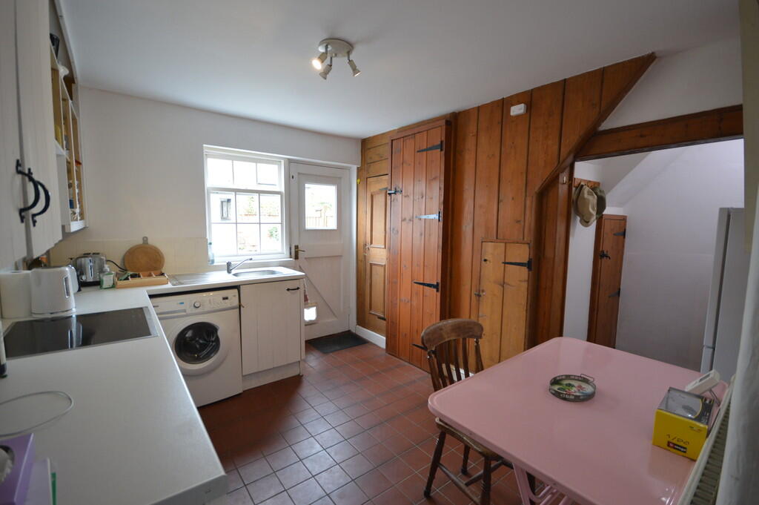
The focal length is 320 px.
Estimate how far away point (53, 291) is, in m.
1.445
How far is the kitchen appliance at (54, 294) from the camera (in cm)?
152.0
